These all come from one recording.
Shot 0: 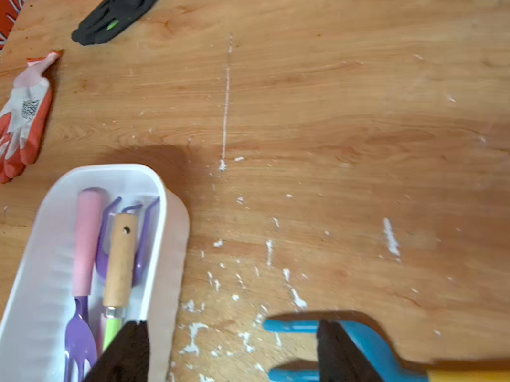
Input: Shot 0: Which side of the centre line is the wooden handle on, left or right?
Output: left
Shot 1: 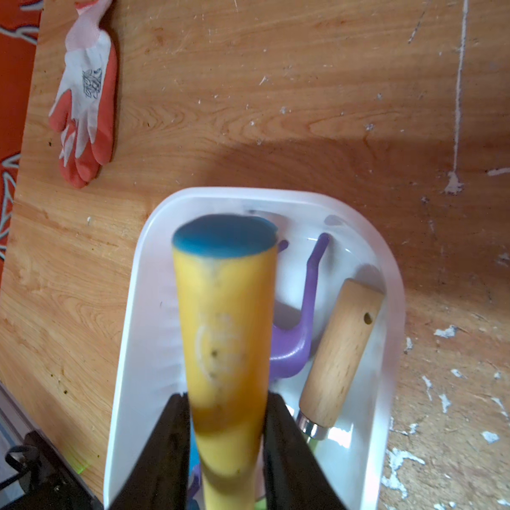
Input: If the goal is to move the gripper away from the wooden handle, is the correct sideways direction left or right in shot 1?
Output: left
